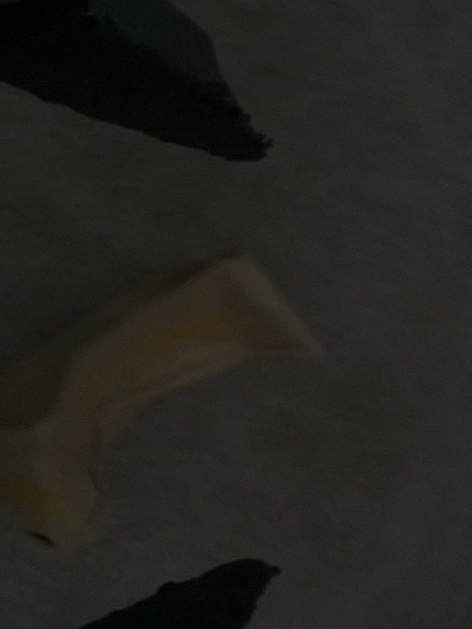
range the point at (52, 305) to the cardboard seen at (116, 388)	6.3 cm
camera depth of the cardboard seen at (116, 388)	27.8 cm
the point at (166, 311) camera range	26.5 cm
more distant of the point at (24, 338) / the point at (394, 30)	The point at (394, 30)
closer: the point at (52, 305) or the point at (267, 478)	The point at (52, 305)
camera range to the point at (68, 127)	28.7 cm
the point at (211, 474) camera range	39.0 cm
